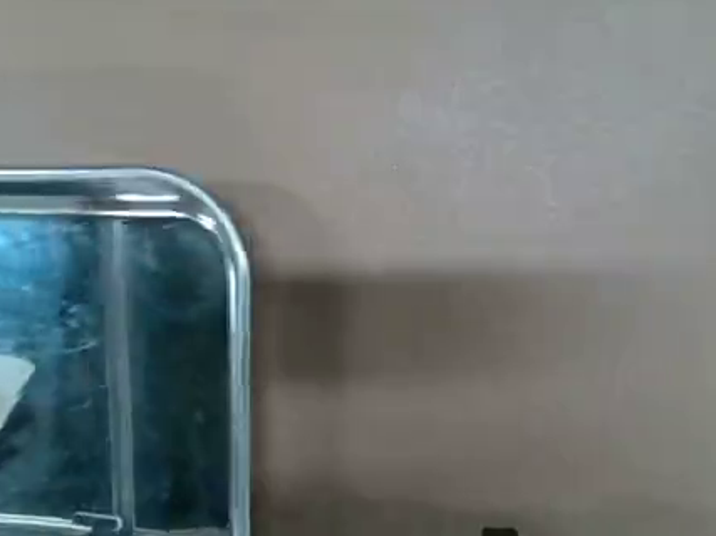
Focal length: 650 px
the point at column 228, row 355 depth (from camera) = 7 inches
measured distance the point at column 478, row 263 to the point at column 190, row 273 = 3 inches
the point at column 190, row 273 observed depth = 7 inches
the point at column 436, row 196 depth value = 7 inches
